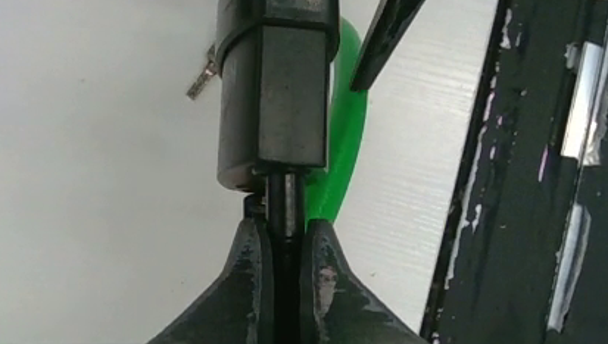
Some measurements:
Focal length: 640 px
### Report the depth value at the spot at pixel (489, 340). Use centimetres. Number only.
35.8

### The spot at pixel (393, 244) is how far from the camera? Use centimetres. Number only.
36.6

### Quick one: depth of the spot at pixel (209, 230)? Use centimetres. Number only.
36.7

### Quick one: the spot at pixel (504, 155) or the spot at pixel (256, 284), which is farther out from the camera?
spot at pixel (504, 155)

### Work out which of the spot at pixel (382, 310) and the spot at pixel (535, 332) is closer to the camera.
spot at pixel (382, 310)

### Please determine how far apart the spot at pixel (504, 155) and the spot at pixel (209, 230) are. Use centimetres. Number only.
17.5

